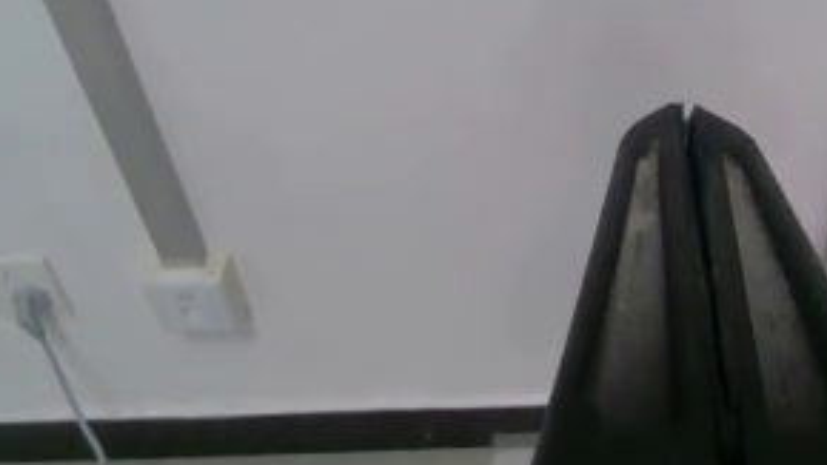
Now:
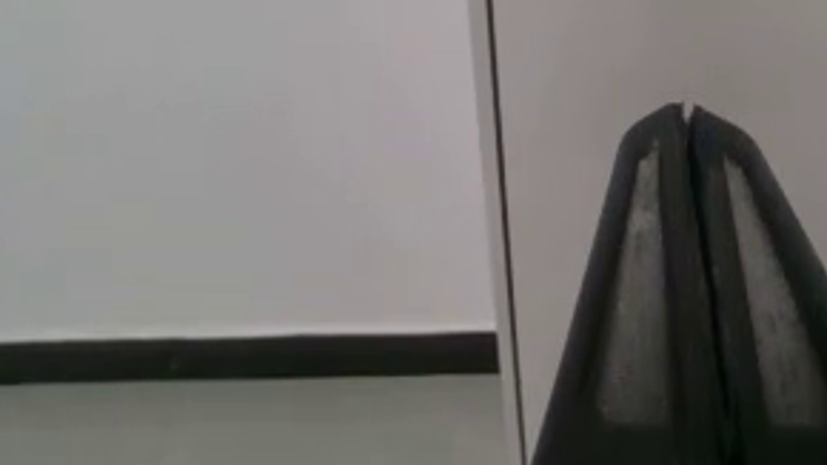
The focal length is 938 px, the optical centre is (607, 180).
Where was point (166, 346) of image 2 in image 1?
[430, 415]
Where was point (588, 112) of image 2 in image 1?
out of view
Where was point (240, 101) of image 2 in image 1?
[562, 175]
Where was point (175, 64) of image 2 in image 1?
[504, 140]
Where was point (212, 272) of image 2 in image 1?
[491, 343]
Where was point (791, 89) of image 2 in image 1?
out of view
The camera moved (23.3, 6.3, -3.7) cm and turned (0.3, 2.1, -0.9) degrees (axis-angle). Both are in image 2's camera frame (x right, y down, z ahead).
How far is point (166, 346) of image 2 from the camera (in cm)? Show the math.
In image 1: (430, 415)
Lens distortion: small
Corrected for the turn = (430, 415) rotated by (-0.3, -2.1, 0.9) degrees = (390, 419)
Shift in x = 390 - 166 = 224 px
Pixels from centre = 390 - 607 = -217 px
Depth = (focal length * move right - pixels from centre * move ahead) / shift = (938 * 23.3 - (-217) * (-3.7)) / 224 = (21855.4 - 802.9) / 224 = 21052.5 / 224 = 94.0 cm
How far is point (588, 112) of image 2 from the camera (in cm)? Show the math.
In image 1: out of view, so can't triangulate
Depth ≈ 44.9 cm
